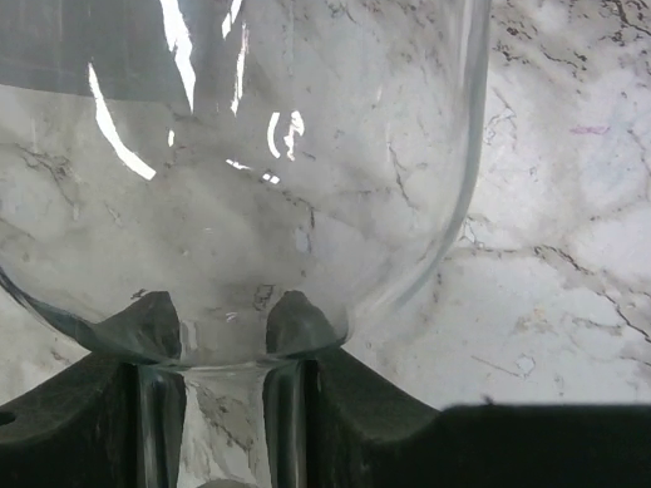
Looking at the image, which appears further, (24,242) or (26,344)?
(26,344)

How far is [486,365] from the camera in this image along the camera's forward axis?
0.190m

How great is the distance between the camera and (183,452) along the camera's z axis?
19.1 centimetres

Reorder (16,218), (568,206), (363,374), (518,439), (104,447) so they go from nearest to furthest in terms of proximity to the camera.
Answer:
(518,439)
(104,447)
(363,374)
(16,218)
(568,206)

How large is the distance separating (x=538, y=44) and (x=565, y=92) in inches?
0.64

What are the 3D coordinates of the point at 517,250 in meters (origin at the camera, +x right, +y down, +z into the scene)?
(0.060, 0.002, 0.182)

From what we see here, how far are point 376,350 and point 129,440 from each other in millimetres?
108

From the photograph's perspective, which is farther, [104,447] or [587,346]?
[587,346]

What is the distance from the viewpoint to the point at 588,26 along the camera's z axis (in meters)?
0.170

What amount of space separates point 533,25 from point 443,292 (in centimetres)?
8.5

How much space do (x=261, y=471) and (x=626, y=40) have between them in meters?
0.179

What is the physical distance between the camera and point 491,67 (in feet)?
0.559

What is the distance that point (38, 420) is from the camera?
0.220 ft

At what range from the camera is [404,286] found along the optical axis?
18.1 centimetres

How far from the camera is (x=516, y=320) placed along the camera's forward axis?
18.7cm

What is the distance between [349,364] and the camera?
0.332ft

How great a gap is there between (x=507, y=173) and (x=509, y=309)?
0.144ft

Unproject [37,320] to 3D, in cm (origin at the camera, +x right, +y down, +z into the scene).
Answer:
(-10.1, 2.7, 17.8)

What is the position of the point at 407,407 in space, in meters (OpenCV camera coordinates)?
(0.012, 0.024, 0.082)

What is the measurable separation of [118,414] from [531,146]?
0.473ft

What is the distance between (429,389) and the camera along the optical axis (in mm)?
191

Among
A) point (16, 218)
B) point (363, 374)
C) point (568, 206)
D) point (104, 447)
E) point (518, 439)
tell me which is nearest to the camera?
point (518, 439)

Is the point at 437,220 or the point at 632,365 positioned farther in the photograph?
the point at 632,365
